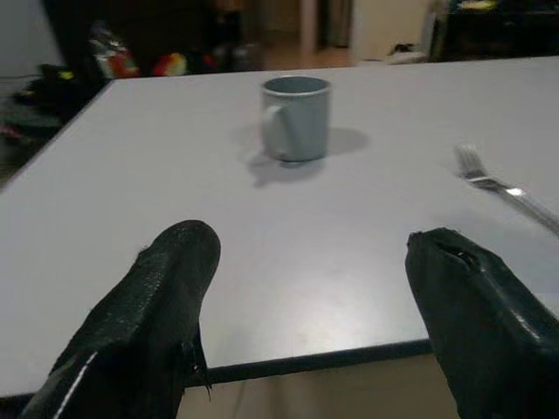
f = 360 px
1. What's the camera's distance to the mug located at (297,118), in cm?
That's 37.0 cm.
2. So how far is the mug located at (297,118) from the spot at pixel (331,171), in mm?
Roughly 69 mm in a straight line.
